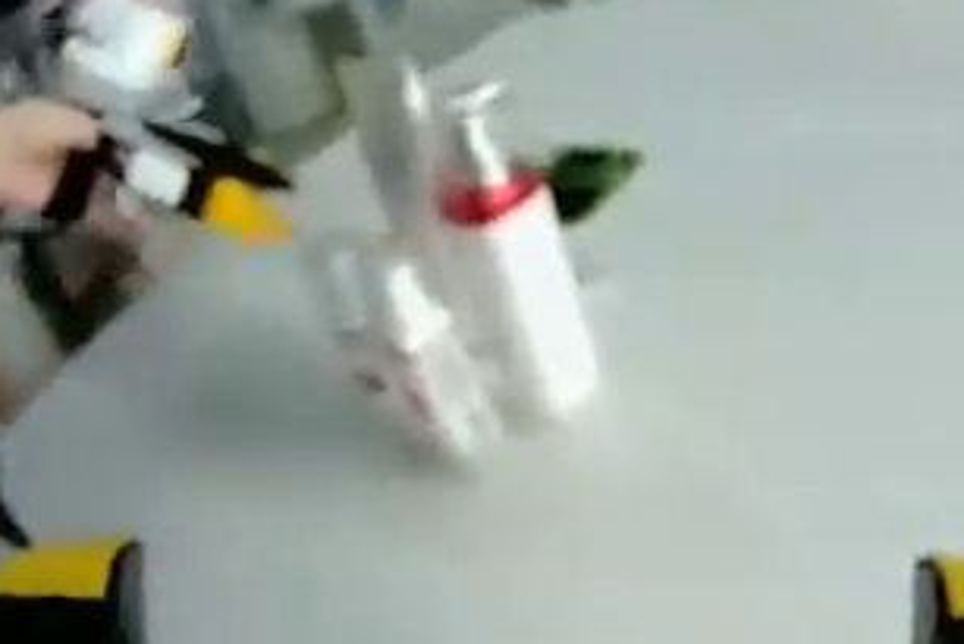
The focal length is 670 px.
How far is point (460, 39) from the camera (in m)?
2.81
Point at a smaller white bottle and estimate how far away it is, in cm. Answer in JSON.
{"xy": [434, 391], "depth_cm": 27.5}
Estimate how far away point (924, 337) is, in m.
0.29
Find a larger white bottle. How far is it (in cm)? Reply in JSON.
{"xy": [503, 234], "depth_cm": 26.5}
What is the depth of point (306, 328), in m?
0.47
